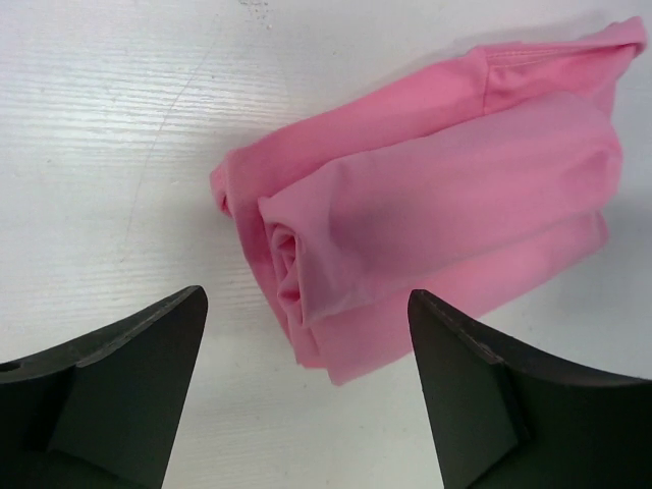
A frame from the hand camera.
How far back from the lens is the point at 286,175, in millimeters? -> The z-distance from the camera to the point at 286,175 is 216 millimetres.
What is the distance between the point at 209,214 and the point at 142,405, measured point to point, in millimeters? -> The real-world distance between the point at 209,214 and the point at 142,405 is approximately 151 millimetres.
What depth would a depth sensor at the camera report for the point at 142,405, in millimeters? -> The camera is separated from the point at 142,405 by 99 millimetres.
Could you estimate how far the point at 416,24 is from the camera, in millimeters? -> The range from the camera to the point at 416,24 is 235 millimetres.
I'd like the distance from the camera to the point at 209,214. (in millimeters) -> Looking through the camera, the point at 209,214 is about 236 millimetres away.
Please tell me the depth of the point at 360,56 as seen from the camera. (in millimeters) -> The z-distance from the camera to the point at 360,56 is 232 millimetres.
